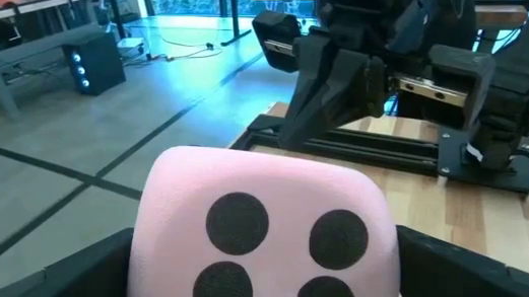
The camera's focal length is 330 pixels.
Operator: Tell me how far into the scene the pink die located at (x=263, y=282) sits, measured from the camera. Measure in inches. Just the number.
Robot: 3.5
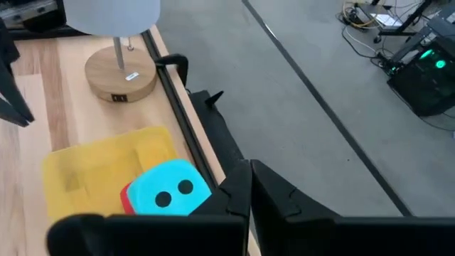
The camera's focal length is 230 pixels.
Operator: Tell me how far into the scene the yellow tray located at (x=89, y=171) sits, measured from the camera. Measure in inches. Just the number.
Robot: 15.6
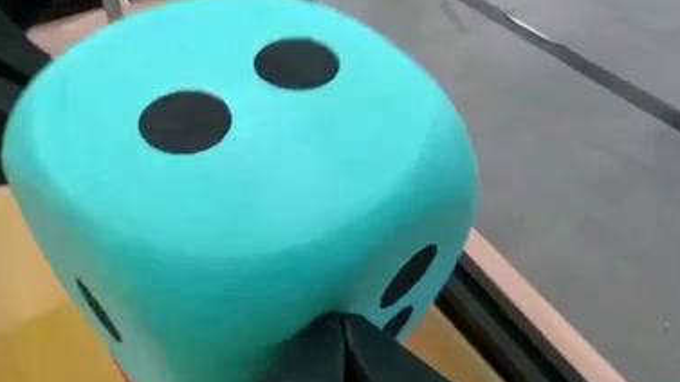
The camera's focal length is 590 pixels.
Operator: Tell me how far into the scene the cyan die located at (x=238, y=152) sits, measured from the camera. Measure in inches. Just the number.
Robot: 4.4
